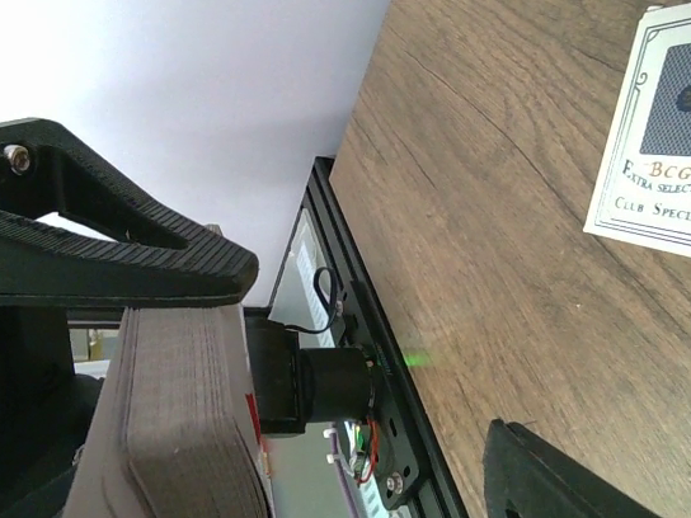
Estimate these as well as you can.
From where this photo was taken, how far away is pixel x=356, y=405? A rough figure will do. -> Roughly 0.40 metres from the viewpoint.
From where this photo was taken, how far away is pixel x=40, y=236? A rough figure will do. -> Roughly 0.09 metres from the viewpoint.
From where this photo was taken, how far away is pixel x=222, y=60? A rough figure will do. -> Roughly 0.52 metres from the viewpoint.
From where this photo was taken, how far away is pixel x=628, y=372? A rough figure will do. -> Roughly 0.22 metres from the viewpoint.
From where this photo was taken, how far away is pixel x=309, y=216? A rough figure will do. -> Roughly 0.63 metres from the viewpoint.
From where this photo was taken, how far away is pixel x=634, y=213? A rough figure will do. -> Roughly 0.20 metres from the viewpoint.
